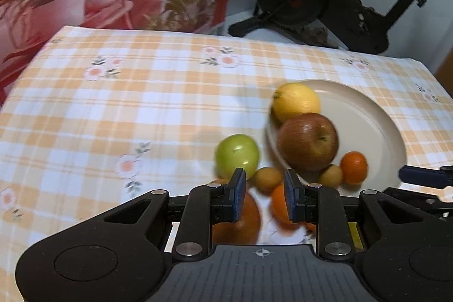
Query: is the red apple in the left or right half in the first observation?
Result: right
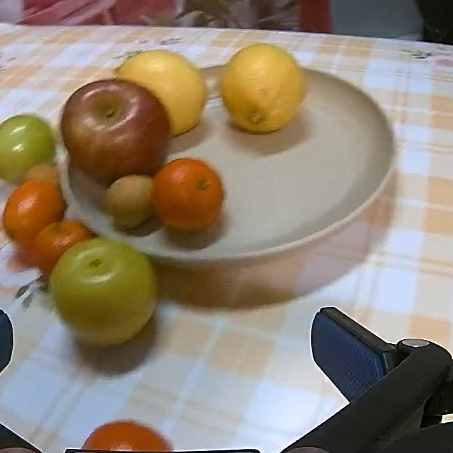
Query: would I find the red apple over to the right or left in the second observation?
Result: left
